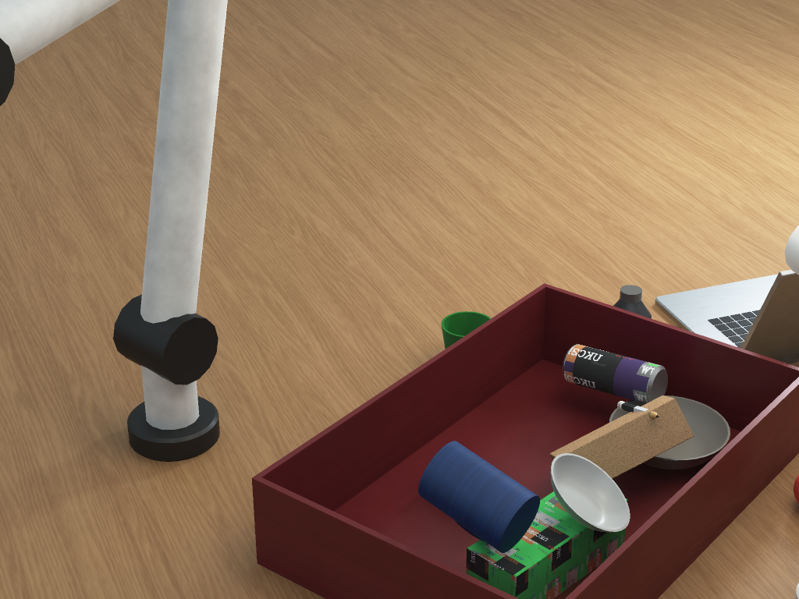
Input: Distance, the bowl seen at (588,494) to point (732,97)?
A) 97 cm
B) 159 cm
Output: B
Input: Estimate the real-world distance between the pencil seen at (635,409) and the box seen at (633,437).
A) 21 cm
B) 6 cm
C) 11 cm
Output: B
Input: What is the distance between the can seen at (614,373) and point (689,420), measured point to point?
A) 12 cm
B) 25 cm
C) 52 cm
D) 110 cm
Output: A
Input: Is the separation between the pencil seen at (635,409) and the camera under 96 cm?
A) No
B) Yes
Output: A
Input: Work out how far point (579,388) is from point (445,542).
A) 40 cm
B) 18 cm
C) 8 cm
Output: A
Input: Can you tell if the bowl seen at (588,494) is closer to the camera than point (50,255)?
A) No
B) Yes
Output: B
